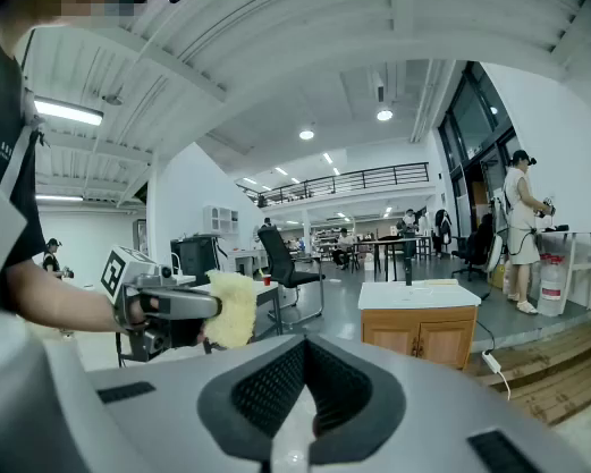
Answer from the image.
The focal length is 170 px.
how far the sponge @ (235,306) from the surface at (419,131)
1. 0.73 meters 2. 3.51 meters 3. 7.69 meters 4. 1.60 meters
3

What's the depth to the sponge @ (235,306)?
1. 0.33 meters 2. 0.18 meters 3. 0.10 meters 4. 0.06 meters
2

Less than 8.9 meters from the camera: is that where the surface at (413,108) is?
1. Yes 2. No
1

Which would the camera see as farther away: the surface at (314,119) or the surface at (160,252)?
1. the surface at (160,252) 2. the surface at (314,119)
2

